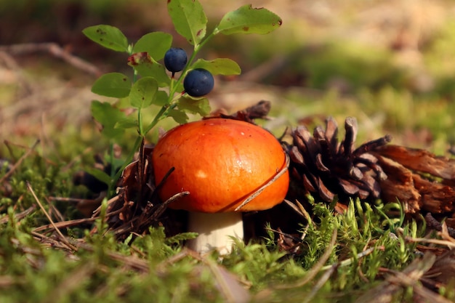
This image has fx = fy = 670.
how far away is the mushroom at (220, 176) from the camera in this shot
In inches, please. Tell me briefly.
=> The distance between the lens and the mushroom at (220, 176) is 7.2in.
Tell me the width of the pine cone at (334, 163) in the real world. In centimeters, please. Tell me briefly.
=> Side to side, the width of the pine cone at (334, 163) is about 3.1cm.
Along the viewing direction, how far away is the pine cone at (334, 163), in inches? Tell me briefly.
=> The pine cone at (334, 163) appears at a camera distance of 8.2in.
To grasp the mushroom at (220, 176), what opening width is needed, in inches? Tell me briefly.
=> The breadth of the mushroom at (220, 176) is about 1.4in.
